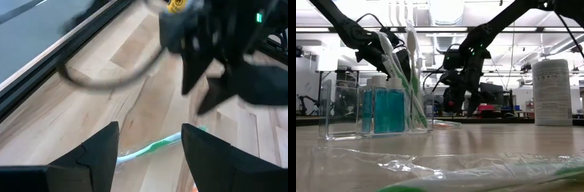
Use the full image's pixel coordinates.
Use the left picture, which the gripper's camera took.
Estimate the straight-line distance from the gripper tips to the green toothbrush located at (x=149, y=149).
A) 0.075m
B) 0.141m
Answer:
B
